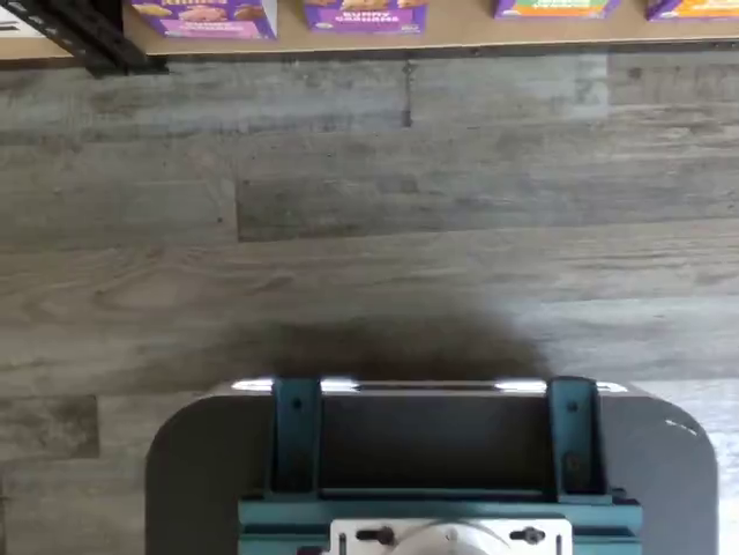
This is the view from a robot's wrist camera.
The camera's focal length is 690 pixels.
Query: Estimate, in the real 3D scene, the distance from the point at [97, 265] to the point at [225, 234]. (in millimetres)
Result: 177
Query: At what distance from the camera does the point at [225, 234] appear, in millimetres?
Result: 941
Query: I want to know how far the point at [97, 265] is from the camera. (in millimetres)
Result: 944
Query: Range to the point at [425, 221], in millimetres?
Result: 937
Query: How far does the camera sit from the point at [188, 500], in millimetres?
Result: 614
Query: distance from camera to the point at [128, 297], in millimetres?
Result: 945
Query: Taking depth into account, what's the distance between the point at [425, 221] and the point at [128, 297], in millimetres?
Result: 414
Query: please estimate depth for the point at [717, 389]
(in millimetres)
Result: 938
